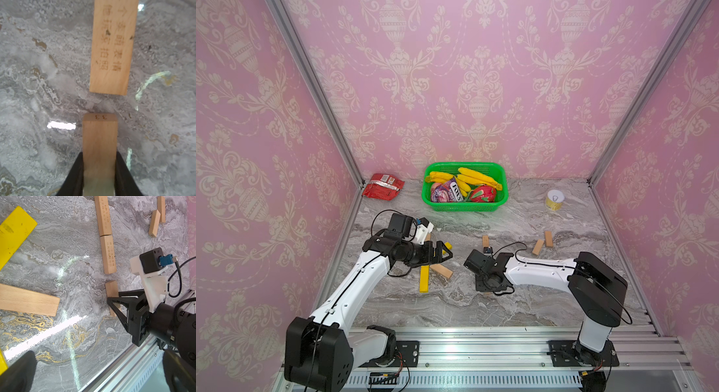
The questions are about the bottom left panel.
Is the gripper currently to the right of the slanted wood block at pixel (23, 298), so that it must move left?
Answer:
Yes.
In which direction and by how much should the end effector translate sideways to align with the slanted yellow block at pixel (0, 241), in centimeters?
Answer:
12.1 centimeters left, more or less.
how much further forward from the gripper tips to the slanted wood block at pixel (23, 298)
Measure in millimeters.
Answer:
The slanted wood block at pixel (23, 298): 89 millimeters.
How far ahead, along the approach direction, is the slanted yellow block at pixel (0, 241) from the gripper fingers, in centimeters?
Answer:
10.3 centimeters along the approach axis.
